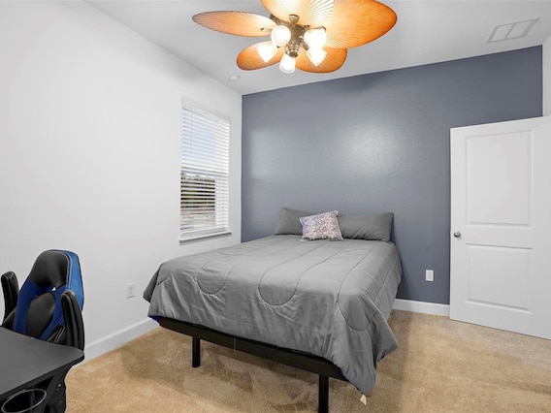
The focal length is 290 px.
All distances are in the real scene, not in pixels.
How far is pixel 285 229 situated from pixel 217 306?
1.91m

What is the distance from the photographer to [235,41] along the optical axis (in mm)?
2775

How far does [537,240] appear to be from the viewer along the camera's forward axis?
2.60 meters

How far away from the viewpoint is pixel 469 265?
2912 mm

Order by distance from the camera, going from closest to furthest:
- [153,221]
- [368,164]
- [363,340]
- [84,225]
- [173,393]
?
[363,340] → [173,393] → [84,225] → [153,221] → [368,164]

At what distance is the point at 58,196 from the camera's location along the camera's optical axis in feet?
6.84

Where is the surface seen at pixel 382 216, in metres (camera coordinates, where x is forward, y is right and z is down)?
(3.23, 1.20, 0.11)

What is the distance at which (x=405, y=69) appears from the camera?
3.29 meters

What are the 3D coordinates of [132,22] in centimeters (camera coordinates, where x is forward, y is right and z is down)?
(249, -121, -156)

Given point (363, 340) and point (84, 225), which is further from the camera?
point (84, 225)

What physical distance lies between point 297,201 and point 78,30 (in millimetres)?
2735

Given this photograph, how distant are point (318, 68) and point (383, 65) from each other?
49.5 inches

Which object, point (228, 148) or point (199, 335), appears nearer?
point (199, 335)

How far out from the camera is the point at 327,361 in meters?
1.47

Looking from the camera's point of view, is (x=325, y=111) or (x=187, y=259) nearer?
(x=187, y=259)

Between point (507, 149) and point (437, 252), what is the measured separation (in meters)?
1.20

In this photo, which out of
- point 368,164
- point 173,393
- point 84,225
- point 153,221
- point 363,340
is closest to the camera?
point 363,340

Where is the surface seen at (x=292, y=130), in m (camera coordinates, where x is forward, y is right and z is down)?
(3.91, 0.23, -1.02)

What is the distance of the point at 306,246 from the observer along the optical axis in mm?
2742

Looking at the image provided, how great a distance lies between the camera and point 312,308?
1506mm

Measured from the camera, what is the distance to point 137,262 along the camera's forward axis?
2672 millimetres

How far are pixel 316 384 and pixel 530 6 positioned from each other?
318 cm

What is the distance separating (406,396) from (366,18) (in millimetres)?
2289
